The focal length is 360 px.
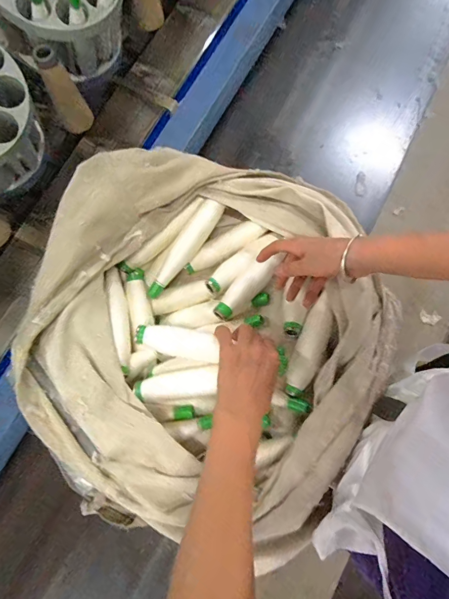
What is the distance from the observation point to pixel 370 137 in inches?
52.14

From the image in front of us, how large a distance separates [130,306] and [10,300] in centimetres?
73.3

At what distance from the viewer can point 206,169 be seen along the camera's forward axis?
1.662 ft

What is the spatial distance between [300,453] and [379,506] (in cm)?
20.9

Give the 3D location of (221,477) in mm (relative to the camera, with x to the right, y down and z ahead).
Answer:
(-2, 161, 324)

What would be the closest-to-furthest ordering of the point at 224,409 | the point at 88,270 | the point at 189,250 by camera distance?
the point at 224,409
the point at 88,270
the point at 189,250

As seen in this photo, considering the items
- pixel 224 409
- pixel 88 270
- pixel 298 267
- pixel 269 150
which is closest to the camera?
pixel 224 409

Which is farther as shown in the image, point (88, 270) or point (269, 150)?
point (269, 150)

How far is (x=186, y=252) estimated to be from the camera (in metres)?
0.56

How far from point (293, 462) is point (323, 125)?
4.110ft

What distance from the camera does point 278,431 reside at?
1.707 ft

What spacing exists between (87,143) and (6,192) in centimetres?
49.6

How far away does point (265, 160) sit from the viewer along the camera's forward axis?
132.2 cm

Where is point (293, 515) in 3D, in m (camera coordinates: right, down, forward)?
(0.083, 0.259, 0.430)

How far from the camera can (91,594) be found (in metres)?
1.01

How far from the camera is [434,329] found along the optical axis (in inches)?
45.89

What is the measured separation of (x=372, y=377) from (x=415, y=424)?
0.702 feet

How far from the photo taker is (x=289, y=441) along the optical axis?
0.50 meters

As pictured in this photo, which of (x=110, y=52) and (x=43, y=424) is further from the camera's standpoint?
(x=110, y=52)

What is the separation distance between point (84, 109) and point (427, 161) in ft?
3.94

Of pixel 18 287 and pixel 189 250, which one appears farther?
pixel 18 287

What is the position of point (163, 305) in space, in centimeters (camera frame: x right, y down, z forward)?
(-9.7, 1.0, 57.4)

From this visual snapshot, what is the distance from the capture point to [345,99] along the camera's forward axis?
1.34m
